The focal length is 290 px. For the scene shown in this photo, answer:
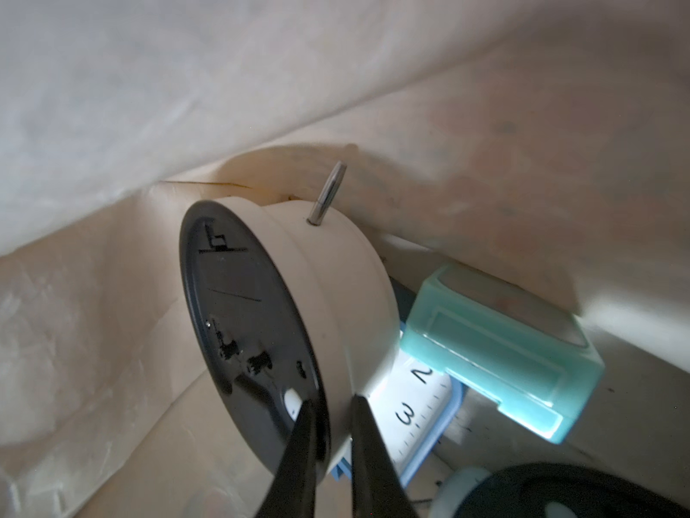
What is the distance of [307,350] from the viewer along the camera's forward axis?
0.275 feet

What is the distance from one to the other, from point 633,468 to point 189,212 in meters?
0.213

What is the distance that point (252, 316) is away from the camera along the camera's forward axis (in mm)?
108

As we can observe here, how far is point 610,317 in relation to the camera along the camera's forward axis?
0.133 metres

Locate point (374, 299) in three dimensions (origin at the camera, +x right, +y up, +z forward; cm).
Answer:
(1.1, -1.4, 11.0)

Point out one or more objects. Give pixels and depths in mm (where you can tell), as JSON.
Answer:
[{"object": "blue-framed clock", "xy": [419, 404], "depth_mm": 155}, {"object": "canvas bag", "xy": [89, 134]}, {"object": "mint clock", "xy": [501, 350], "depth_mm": 104}, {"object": "round cream alarm clock", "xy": [312, 278], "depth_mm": 91}]

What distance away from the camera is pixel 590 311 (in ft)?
0.449

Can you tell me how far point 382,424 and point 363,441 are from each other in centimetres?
10.2

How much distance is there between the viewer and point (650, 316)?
0.127 metres

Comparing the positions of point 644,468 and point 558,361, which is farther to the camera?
point 644,468

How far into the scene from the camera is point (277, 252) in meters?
0.089

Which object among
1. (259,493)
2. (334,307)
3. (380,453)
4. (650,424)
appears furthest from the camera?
(259,493)

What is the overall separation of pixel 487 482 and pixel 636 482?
5.9cm

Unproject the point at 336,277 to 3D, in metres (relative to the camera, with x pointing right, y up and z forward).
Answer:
(-0.003, -0.006, 0.101)

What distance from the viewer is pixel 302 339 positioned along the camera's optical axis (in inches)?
3.32

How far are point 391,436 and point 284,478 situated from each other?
11.8 centimetres

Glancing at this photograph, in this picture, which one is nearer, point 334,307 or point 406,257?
point 334,307

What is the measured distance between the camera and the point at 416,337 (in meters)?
0.122
